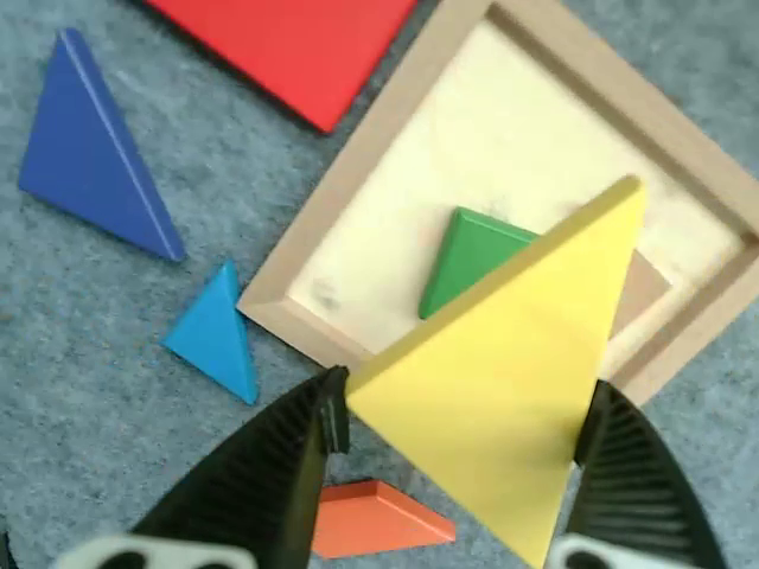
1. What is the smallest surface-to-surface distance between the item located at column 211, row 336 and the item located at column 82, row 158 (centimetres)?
around 1.1 centimeters
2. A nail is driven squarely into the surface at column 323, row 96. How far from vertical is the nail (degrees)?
around 2°
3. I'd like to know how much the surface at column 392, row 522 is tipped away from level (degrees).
around 4°
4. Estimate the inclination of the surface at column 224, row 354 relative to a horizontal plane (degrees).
around 4°
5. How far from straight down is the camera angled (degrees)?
around 21°
